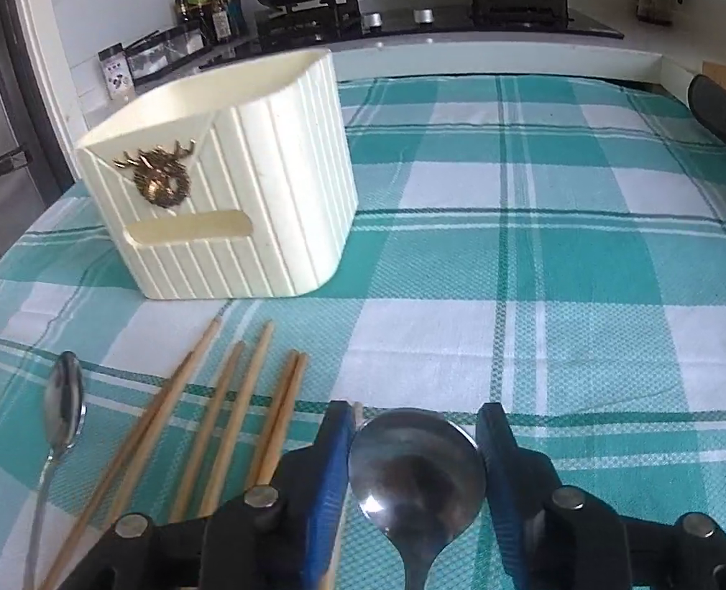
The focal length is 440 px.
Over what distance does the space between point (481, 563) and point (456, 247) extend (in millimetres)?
195

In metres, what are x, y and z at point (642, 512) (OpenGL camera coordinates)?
(0.111, -0.090, -0.137)

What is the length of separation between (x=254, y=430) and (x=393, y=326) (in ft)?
0.308

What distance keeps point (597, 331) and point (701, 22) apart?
90.0 centimetres

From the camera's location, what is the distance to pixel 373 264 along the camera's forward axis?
288 millimetres

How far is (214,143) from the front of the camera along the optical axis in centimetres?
20.6

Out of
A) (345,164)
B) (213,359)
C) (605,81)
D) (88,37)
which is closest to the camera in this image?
(213,359)

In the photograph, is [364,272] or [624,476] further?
[364,272]

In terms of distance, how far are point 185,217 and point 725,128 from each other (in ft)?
1.632

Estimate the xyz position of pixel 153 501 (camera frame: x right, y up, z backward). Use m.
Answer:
(-0.106, -0.100, -0.183)

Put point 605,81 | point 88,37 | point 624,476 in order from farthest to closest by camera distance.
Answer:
point 88,37, point 605,81, point 624,476

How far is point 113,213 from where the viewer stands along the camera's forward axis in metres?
0.248

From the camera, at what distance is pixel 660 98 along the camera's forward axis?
462mm

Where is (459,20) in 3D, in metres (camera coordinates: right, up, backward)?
(0.160, 0.495, -0.670)

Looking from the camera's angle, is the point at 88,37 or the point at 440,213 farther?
the point at 88,37

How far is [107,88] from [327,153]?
0.771m

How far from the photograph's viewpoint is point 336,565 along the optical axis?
15.2 centimetres

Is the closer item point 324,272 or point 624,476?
point 624,476

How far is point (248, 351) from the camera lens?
0.248m

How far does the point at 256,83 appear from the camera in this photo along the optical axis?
0.975 feet

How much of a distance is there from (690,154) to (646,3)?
754 mm

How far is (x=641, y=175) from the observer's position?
0.318 metres

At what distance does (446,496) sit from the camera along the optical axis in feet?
0.310
